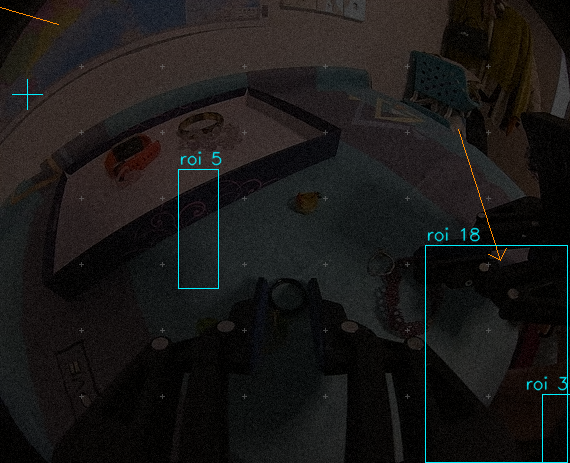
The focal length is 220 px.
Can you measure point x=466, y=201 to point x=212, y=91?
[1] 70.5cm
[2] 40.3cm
[2] 40.3cm
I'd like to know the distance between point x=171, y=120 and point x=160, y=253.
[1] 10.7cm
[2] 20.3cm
[2] 20.3cm
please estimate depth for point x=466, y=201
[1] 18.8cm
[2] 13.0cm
[1] 18.8cm
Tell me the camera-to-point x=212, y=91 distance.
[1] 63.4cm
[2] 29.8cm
[2] 29.8cm
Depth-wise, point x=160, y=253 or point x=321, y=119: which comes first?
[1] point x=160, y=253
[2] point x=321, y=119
[1] point x=160, y=253
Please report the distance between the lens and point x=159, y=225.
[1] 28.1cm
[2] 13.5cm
[2] 13.5cm
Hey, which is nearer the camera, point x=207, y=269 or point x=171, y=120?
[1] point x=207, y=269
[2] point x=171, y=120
[1] point x=207, y=269
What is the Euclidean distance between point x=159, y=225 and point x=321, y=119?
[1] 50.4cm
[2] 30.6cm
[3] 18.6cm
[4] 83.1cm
[3] 18.6cm
